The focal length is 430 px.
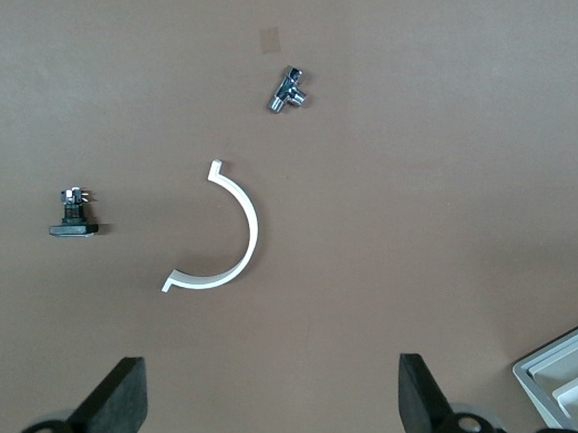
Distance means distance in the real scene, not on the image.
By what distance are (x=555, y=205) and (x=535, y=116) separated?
12.4 centimetres

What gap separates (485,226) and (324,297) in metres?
0.242

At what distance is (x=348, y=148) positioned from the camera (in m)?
0.562

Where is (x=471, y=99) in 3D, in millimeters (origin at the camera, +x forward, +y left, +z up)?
(541, -235, 152)

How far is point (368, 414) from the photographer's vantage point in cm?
64.8

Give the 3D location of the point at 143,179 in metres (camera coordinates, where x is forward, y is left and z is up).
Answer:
(0.582, 0.196, 0.050)

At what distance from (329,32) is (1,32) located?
0.418m

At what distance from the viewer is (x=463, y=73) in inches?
21.03

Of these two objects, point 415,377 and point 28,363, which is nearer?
point 415,377

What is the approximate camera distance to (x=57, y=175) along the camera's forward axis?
586 millimetres

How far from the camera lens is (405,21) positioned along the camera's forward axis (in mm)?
523

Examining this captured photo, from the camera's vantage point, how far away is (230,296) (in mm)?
614

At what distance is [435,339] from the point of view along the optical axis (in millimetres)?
617

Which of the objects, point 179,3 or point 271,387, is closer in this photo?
point 179,3

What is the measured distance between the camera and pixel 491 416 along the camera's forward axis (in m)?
0.640

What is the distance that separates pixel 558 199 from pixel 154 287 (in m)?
0.570

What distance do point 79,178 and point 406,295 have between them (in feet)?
1.572

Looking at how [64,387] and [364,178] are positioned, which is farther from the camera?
[64,387]

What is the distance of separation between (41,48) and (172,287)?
1.172 feet

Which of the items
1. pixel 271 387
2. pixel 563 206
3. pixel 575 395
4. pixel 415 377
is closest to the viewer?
pixel 415 377

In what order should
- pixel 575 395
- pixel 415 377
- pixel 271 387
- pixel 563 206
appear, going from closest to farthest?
pixel 415 377, pixel 575 395, pixel 563 206, pixel 271 387

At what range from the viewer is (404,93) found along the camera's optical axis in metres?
0.543

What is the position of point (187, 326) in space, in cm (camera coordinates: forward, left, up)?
(62.7, 14.6, -15.8)
